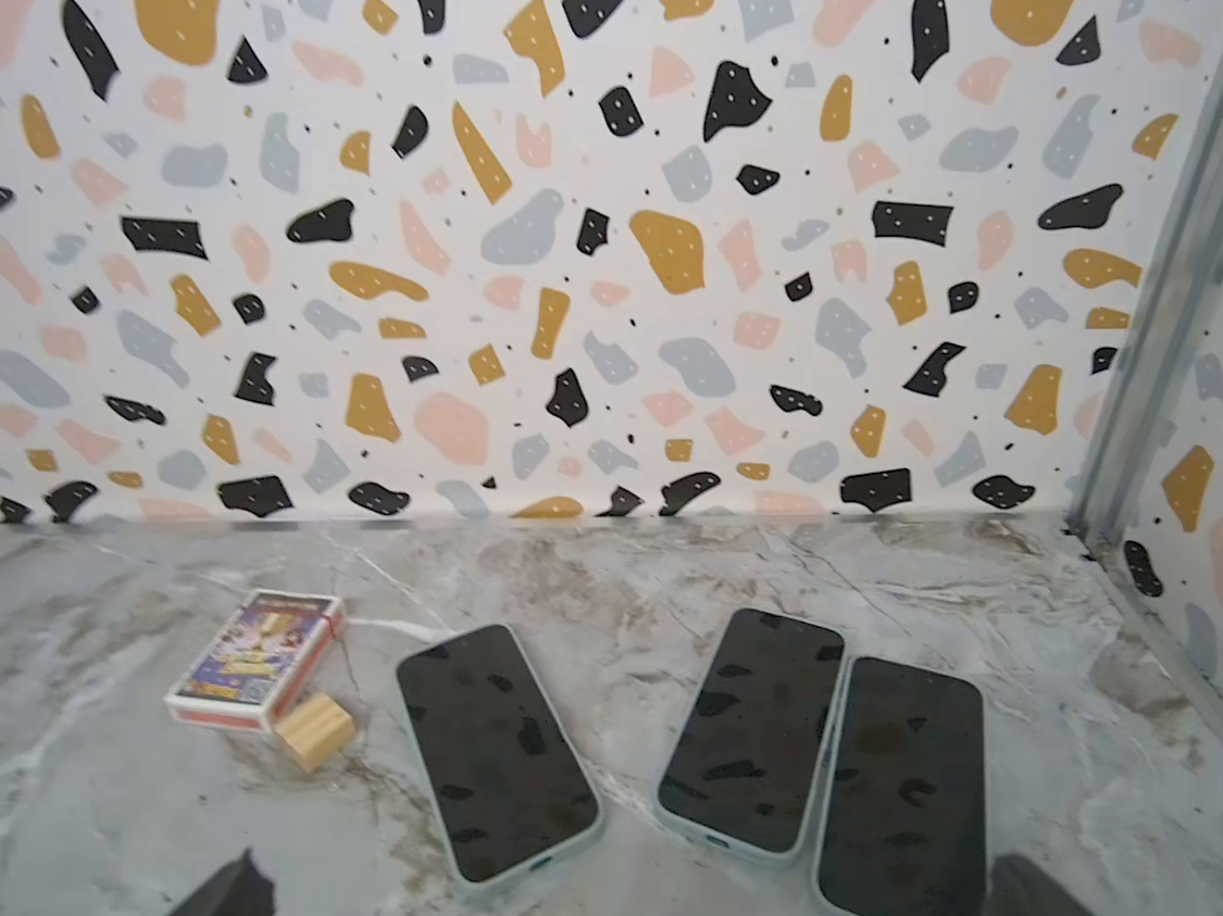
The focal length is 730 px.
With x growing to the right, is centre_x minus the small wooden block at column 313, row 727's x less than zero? No.
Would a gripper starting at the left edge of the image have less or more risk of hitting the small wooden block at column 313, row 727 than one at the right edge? More.
